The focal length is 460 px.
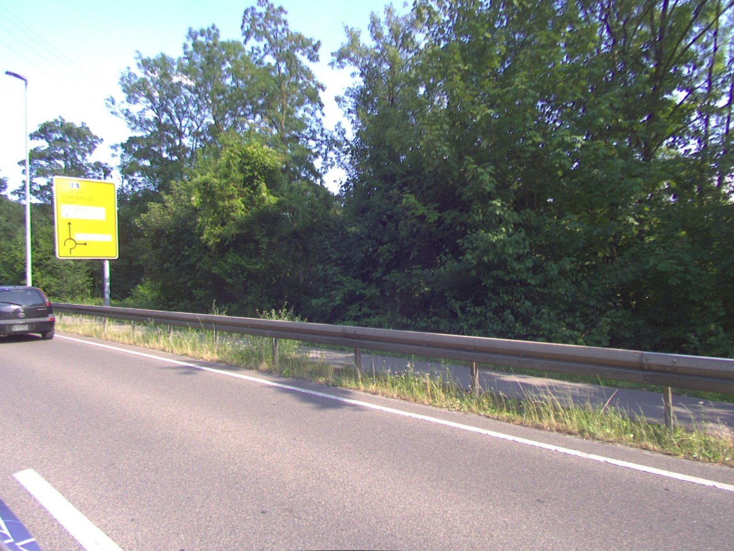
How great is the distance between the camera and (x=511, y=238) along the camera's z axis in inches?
319

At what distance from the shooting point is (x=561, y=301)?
8804 mm

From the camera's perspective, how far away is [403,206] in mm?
11750

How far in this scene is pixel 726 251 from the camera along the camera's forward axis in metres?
7.16

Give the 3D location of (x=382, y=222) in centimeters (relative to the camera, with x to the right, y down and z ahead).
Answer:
(39, -129, 1138)

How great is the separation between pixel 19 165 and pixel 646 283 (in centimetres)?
4547

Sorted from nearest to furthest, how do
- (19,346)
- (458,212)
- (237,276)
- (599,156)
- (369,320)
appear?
(599,156), (19,346), (458,212), (369,320), (237,276)

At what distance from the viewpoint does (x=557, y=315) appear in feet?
28.3

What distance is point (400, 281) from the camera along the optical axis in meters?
11.0

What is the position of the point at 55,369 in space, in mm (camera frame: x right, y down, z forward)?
(-5352, 1569, 7689)

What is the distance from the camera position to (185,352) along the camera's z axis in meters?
9.51

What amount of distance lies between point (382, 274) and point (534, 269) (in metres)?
5.29

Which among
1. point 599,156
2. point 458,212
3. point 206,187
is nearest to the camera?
point 599,156

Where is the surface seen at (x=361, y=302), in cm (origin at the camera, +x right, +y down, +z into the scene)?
(-14, 70, 1240)

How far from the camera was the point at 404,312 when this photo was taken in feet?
36.6

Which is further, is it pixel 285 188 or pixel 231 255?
pixel 231 255

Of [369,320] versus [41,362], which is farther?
[369,320]

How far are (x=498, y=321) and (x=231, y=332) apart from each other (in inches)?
207

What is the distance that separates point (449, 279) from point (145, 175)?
92.8 ft

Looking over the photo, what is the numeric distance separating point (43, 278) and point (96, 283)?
3.52 m

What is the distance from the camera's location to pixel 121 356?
9146 millimetres

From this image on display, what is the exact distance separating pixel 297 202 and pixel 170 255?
21.5 feet
